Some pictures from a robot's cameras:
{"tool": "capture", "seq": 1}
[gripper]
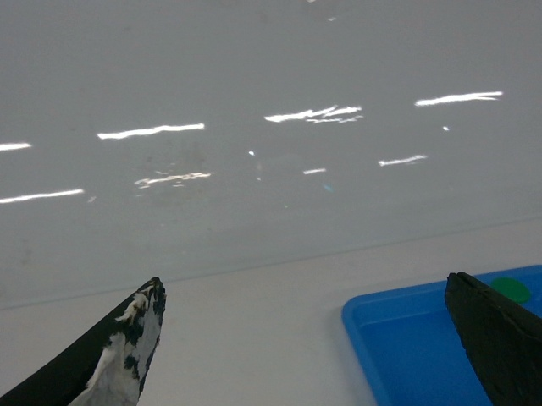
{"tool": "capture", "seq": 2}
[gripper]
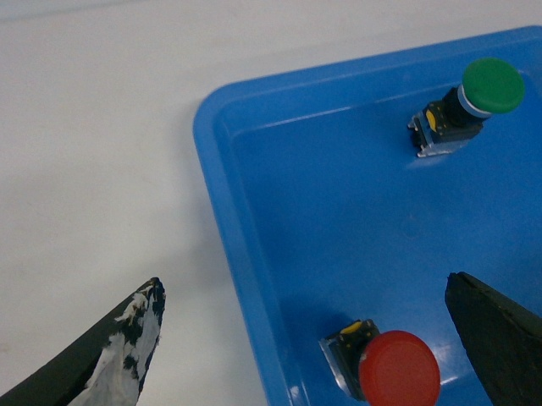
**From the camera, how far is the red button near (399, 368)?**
Looks like 0.154 m.

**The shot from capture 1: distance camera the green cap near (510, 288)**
Around 0.383 m.

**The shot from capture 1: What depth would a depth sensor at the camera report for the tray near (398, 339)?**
Depth: 0.418 m.

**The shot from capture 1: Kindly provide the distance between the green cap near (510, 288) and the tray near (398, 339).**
Roughly 0.139 m.

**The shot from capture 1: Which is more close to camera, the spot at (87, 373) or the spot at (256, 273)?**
That would be the spot at (87, 373).

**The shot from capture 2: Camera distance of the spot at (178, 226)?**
It's roughly 0.242 m from the lens.

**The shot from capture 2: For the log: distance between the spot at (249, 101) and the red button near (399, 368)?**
I'd say 0.191 m.

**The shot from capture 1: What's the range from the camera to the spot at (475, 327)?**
Estimated at 0.090 m.

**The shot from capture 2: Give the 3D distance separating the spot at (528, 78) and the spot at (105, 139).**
Estimated: 0.370 m.

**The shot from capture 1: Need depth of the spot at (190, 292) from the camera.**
About 0.513 m.

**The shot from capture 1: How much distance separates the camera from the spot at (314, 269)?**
About 0.540 m from the camera.

